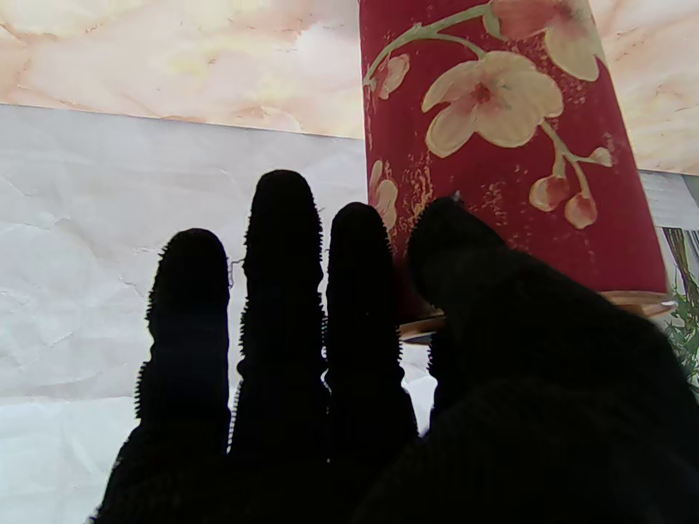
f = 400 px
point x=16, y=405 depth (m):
0.254
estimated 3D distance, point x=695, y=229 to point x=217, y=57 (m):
0.710
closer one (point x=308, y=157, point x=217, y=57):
point x=217, y=57
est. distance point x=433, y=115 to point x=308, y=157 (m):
0.281
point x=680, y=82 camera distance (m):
0.346
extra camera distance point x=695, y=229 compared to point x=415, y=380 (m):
0.226
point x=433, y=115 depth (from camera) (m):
0.119
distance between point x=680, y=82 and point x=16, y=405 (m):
0.568
